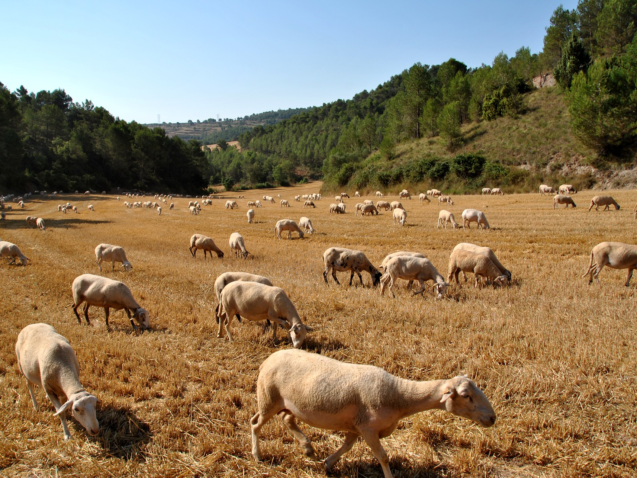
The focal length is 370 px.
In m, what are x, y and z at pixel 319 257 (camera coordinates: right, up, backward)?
(0.06, -0.86, -17.36)

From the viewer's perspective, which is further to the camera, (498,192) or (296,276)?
(498,192)

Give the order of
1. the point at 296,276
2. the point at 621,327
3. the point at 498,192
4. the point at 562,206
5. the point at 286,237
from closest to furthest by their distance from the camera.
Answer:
the point at 621,327 < the point at 296,276 < the point at 286,237 < the point at 562,206 < the point at 498,192

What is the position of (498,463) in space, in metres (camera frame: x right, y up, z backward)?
(2.11, -2.65, -4.37)

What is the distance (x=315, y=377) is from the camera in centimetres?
409

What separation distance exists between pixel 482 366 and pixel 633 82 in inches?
2257

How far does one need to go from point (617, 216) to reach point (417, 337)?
23.6 meters

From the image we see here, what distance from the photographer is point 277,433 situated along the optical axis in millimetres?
4961

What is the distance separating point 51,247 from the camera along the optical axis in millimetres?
21824

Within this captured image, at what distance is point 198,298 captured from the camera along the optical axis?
1104 cm

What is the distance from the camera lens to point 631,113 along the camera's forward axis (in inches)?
1782

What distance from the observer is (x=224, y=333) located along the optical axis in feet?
27.6

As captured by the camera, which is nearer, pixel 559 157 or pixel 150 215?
pixel 150 215

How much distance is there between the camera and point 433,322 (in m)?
8.40

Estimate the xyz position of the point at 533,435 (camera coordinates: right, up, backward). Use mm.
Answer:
(2752, -2521, -4769)

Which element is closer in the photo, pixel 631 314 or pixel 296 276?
pixel 631 314

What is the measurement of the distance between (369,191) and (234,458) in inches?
2529

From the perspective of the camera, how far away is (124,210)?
4846cm

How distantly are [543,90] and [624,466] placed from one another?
7953 cm

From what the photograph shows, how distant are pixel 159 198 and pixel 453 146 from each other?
179 feet

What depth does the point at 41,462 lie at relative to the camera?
4580mm

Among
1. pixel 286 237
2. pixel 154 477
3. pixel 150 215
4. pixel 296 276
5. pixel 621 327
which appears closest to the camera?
pixel 154 477

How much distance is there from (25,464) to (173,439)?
1.76 metres
